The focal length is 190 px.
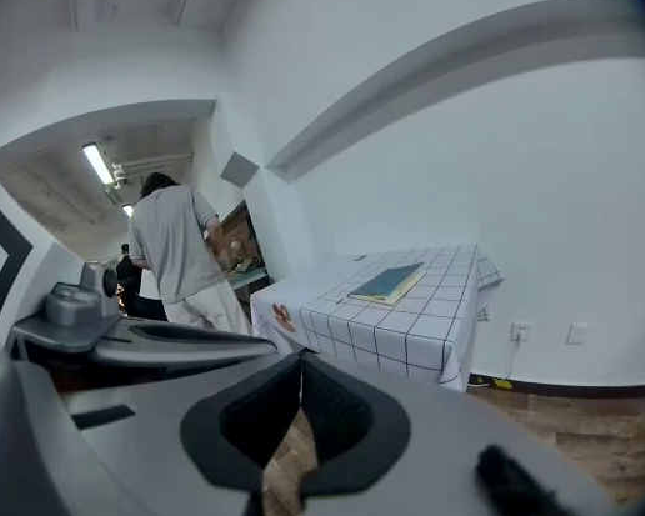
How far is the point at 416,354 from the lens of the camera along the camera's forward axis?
30.3cm

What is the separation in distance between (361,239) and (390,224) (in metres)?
0.193

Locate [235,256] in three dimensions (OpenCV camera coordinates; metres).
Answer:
(-1.193, -0.019, 2.428)

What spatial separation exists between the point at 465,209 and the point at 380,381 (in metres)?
0.822

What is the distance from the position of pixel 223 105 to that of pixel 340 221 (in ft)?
3.904

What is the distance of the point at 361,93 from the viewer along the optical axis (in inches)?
25.67

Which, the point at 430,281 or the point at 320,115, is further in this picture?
the point at 320,115

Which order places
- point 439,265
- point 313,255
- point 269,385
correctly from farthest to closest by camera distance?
point 313,255 > point 439,265 > point 269,385

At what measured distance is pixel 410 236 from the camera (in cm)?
84.6

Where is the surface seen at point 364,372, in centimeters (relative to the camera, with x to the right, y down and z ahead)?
(2.0, 5.2, 7.8)

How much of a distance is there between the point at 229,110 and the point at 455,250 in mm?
1593

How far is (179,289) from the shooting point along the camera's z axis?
0.769m

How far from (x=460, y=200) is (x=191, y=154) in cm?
376.6

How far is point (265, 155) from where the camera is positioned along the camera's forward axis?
114.4 centimetres

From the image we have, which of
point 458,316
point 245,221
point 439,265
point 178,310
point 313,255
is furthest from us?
point 245,221

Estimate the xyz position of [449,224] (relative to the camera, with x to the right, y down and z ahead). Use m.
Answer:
(0.523, -0.138, 0.710)

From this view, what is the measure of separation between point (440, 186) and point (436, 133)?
0.213m

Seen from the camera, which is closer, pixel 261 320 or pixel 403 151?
pixel 403 151

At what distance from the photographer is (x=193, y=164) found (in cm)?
268.8

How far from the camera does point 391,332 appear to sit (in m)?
0.335

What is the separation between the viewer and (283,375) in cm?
8.0

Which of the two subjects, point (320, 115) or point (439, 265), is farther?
point (320, 115)

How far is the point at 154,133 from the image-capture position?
6.285 feet
